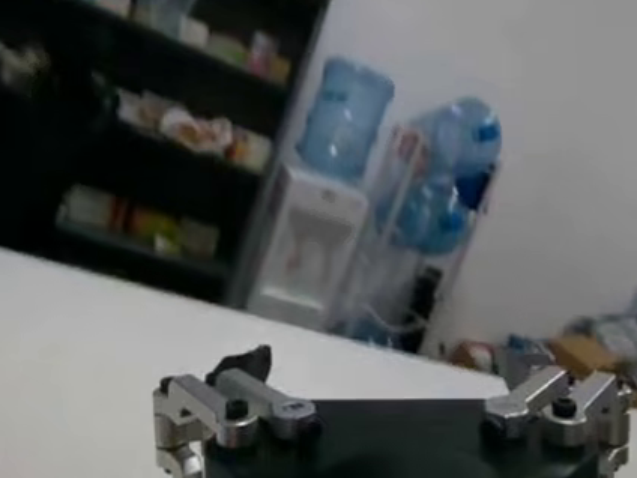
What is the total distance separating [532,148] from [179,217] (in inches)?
61.98

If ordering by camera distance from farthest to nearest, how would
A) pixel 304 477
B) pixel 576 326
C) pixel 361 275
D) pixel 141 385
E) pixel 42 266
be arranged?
pixel 576 326
pixel 361 275
pixel 42 266
pixel 141 385
pixel 304 477

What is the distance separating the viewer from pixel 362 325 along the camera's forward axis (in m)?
1.955

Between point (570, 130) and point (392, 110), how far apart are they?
0.885m

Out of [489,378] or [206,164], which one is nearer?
[489,378]

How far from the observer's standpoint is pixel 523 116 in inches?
84.62

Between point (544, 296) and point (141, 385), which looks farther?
point (544, 296)

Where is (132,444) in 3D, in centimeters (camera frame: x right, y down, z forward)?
(-13.4, 14.9, 37.1)

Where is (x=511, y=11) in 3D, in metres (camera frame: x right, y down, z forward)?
(0.818, -0.963, 2.012)

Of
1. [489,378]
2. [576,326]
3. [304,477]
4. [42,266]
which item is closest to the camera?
[304,477]

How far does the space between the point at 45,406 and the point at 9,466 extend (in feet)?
0.206

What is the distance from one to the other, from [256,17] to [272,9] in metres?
0.068

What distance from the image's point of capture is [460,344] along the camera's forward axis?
2374 mm

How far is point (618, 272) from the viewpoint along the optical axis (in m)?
2.488

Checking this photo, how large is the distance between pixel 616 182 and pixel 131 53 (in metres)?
2.249

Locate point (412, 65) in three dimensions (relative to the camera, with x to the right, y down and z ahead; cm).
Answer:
(38.9, -71.4, 200.2)

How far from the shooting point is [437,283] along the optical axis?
2040mm

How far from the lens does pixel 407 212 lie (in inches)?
69.89

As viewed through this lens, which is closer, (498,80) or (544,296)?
(498,80)

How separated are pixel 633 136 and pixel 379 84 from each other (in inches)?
56.98

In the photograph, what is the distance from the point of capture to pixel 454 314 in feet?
7.730

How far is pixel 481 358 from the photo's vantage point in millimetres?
2251

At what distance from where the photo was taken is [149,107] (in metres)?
1.741
